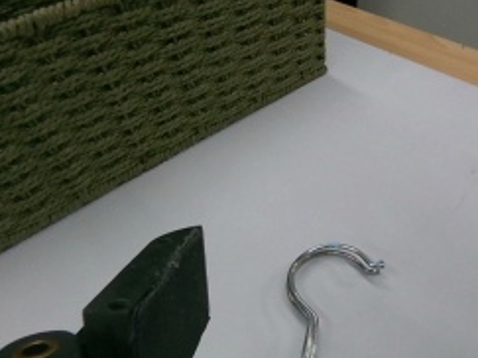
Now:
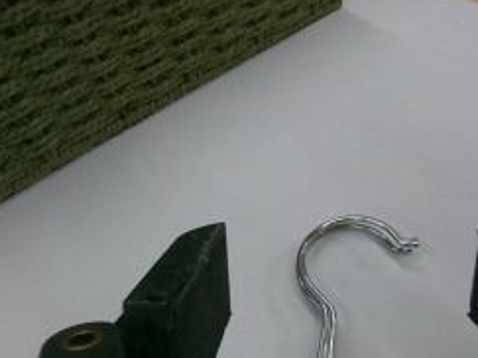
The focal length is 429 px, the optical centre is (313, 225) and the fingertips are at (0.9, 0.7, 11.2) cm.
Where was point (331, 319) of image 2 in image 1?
[314, 324]
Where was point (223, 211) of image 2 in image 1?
[224, 239]
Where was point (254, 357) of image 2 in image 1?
[251, 354]
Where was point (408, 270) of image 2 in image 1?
[377, 287]
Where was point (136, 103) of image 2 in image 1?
[154, 150]
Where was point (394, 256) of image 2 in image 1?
[365, 276]
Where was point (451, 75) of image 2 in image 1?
[416, 131]
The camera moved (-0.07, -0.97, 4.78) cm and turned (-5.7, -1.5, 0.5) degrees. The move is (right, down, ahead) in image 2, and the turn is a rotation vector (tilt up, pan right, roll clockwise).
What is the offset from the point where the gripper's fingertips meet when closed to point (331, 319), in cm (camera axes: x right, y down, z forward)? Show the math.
In image 1: (314, 324)
Lens distortion: small
Corrected for the turn = (314, 324) rotated by (5.7, 1.5, -0.5) degrees = (326, 280)
Shift in y = 280 - 319 = -39 px
Pixels from centre = 280 - 225 = 55 px
Depth = (focal length * move down - pixels from centre * move ahead) / shift = (429 * (-0.97) - 55 * 4.78) / (-39) = (-416.13 - 262.9) / (-39) = -679.03 / (-39) = 17.4 cm
Right of the camera = (x - centre x) * depth / focal length = (331 - 313) * 17.4 / 429 = 0.7 cm
Down from the camera = (y - centre y) * depth / focal length = (319 - 225) * 17.4 / 429 = 3.8 cm
From the fingertips = (right, down, depth) - fingertips = (0.7, 3.8, 17.4) - (0.9, 0.7, 11.2) = (-0.2, 3.1, 6.2) cm
Between the fingers? no
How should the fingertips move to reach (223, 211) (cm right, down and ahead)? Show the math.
In image 1: (224, 239)
Lens distortion: small, but the parallax is too slight for a reliable depth
Estimated depth: about 21.9 cm
Right of the camera = (x - centre x) * depth / focal length = (223 - 313) * 21.9 / 429 = -4.6 cm
Down from the camera = (y - centre y) * depth / focal length = (211 - 225) * 21.9 / 429 = -0.7 cm
From the fingertips = (right, down, depth) - fingertips = (-4.6, -0.7, 21.9) - (0.9, 0.7, 11.2) = (-5.5, -1.4, 10.7) cm
Between the fingers? no
